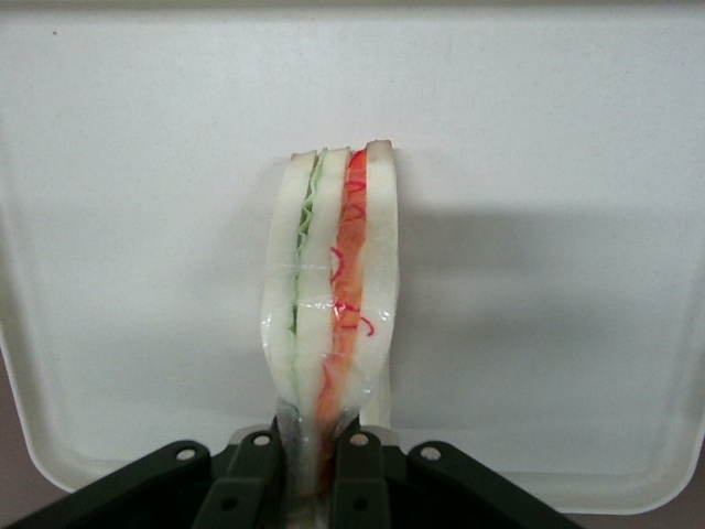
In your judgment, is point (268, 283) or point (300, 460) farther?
point (268, 283)

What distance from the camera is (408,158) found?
20.2cm

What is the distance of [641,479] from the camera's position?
244 mm

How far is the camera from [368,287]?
6.01 inches

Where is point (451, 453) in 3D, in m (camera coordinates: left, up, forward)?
(-0.025, -0.047, 0.110)

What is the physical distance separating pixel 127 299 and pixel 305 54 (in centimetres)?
15.6

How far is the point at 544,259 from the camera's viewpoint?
0.212 meters

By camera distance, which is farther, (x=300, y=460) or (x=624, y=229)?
(x=624, y=229)

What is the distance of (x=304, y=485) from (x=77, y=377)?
18.7 cm

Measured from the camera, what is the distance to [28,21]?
0.193 meters

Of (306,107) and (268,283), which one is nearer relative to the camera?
(268,283)

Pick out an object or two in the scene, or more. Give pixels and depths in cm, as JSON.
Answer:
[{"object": "tray", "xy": [551, 277], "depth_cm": 21.4}, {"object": "sandwich", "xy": [333, 299], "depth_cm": 15.0}]

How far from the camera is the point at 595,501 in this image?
243mm

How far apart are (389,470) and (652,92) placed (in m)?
0.196

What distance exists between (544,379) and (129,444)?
24.5 centimetres

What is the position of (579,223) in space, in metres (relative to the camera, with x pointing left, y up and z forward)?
(-0.109, 0.023, 0.206)

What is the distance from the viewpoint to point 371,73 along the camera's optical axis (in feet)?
0.630

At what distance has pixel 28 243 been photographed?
22.2cm
